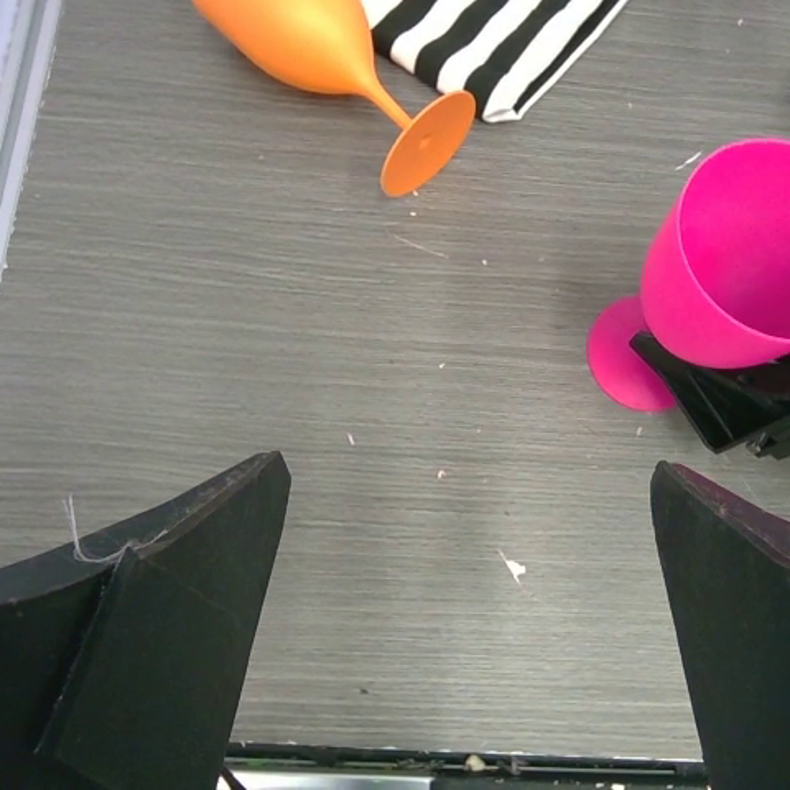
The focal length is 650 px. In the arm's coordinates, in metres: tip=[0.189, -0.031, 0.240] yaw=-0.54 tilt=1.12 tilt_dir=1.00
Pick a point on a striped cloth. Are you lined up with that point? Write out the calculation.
Striped cloth: pixel (501, 50)
Going straight down, the gripper lands at: (447, 521)
Error right in the image ~ 0.029 m
Error up in the image ~ 0.306 m
Image right, in the arm's axes = (cos(yaw), sin(yaw)) = (cos(-0.54), sin(-0.54)) = (0.858, -0.514)
Image up, in the arm's axes = (-sin(yaw), cos(yaw)) = (0.514, 0.858)
Move = error right * image right + error up * image up = 0.029 * (0.858, -0.514) + 0.306 * (0.514, 0.858) = (0.182, 0.248) m
Goal = tip + move = (0.189, -0.031) + (0.182, 0.248) = (0.371, 0.217) m
Distance to move = sqrt(0.182**2 + 0.248**2) = 0.308 m
Lined up (within 0.02 m)? 0.308 >= 0.02, so no
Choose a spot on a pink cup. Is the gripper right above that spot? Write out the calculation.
Pink cup: pixel (767, 254)
Going straight down, the gripper lands at: (447, 521)
Error right in the image ~ 0.141 m
Error up in the image ~ 0.116 m
Image right, in the arm's axes = (cos(yaw), sin(yaw)) = (cos(-0.54), sin(-0.54)) = (0.858, -0.514)
Image up, in the arm's axes = (-sin(yaw), cos(yaw)) = (0.514, 0.858)
Move = error right * image right + error up * image up = 0.141 * (0.858, -0.514) + 0.116 * (0.514, 0.858) = (0.181, 0.027) m
Goal = tip + move = (0.189, -0.031) + (0.181, 0.027) = (0.370, -0.004) m
Distance to move = sqrt(0.181**2 + 0.027**2) = 0.183 m
Lined up (within 0.02 m)? 0.183 >= 0.02, so no
